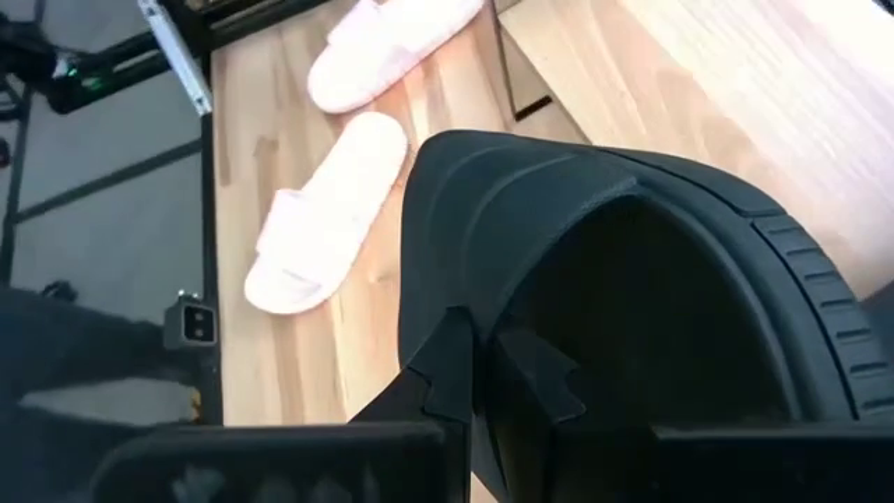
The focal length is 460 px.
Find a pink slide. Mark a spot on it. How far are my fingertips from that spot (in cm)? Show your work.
Where the fingertips would meet: pixel (489, 325), depth: about 10.9 cm
Pink slide: pixel (321, 217), depth: about 45.4 cm
Ahead = object depth - fingertip depth = 45.4 - 10.9 = 34.5 cm
Right of the fingertips: about -13.3 cm
Down from the fingertips: about -4.9 cm
Straight-line distance = sqrt(ahead^2 + right^2 + down^2) = sqrt(34.5^2 + (-13.3)^2 + (-4.9)^2) = 37.3 cm
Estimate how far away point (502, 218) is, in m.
0.113
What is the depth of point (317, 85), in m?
0.553
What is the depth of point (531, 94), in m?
0.505
